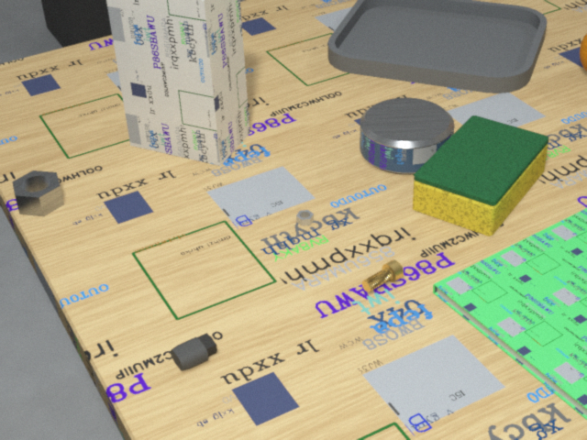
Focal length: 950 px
Say the depth of the bolt at (384, 275).
A) 0.224 m
B) 0.489 m
C) 0.724 m
D) 0.331 m
C) 0.724 m
Does the nut at (38, 193) appear deeper in the image than the tray at (440, 43)?
A) No
B) Yes
A) No
Between the spot at (107, 73) and the sponge at (480, 174), what's closest to the camera?
A) the spot at (107, 73)
B) the sponge at (480, 174)
B) the sponge at (480, 174)
In this picture, how far from the camera is the spot at (577, 302)?
A) 0.240 m
B) 0.141 m
C) 0.694 m
D) 0.408 m
C) 0.694 m
Determine the distance from the sponge at (480, 174) to the nut at (38, 193).
A) 0.045 m
B) 0.184 m
C) 0.091 m
D) 0.372 m
D) 0.372 m
what is distance of the spot at (510, 357) to the camera
A) 0.666 m
B) 0.332 m
C) 1.333 m
A) 0.666 m
depth of the spot at (206, 408)
A) 0.950 m
B) 0.638 m
B) 0.638 m
